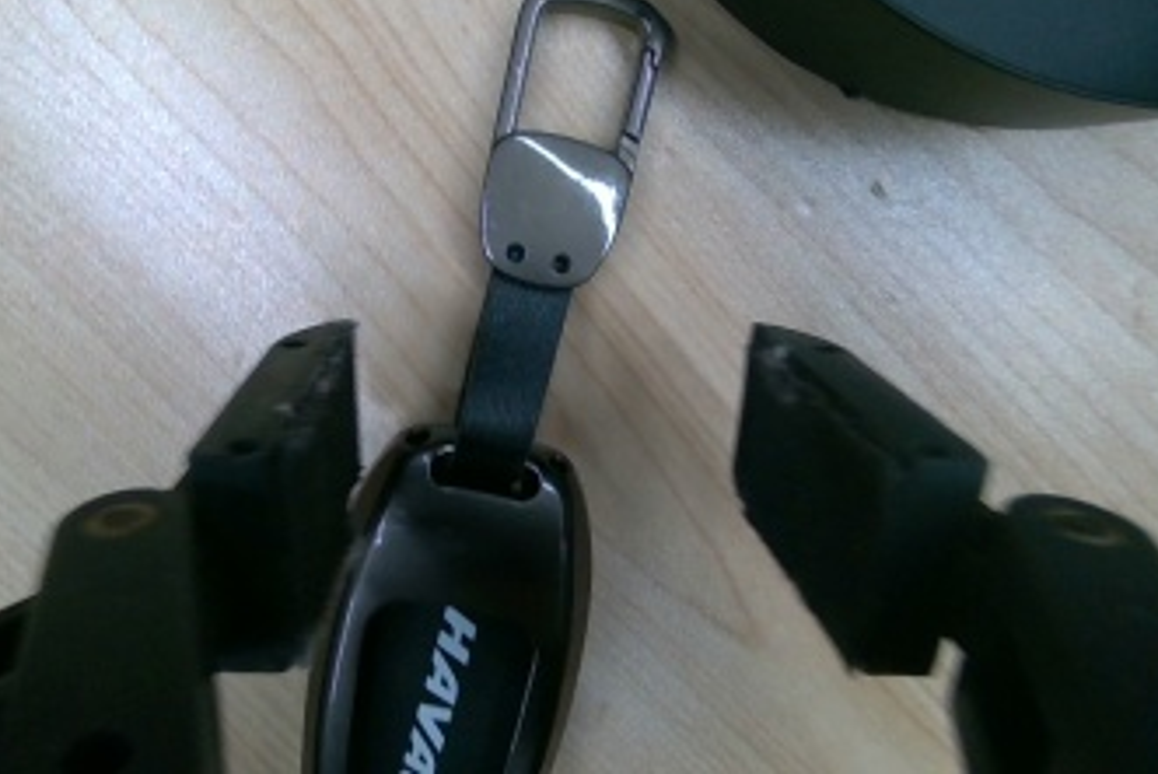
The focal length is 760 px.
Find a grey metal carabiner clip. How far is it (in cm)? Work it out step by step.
Location: (558, 180)
Edges: (497, 114), (635, 154)
Apparent size = √((635 − 497)² + (154 − 114)²) = 144 px
True size ≈ 2.1 cm
Distance = focal length × true size / apparent size = 760 × 2.1 / 144 = 11.1 cm
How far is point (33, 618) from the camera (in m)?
0.055
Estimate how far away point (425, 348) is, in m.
0.122
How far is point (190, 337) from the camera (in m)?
0.123
